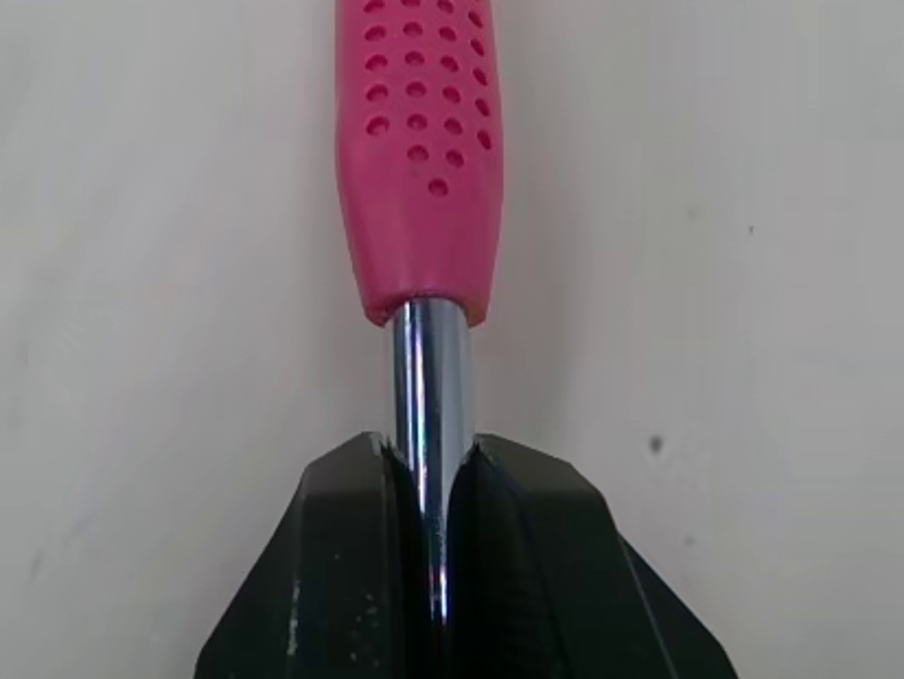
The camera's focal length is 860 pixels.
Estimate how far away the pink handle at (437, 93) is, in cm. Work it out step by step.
True span: about 2.1 cm
Opposite edges: (338, 93), (497, 93)
Span in pixels = 497 - 338 = 159 px
Depth = focal length * true span / span in pixels = 860 * 2.1 / 159 = 11.4 cm
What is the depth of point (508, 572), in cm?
7.2
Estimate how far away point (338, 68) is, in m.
0.116
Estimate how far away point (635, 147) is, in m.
0.140
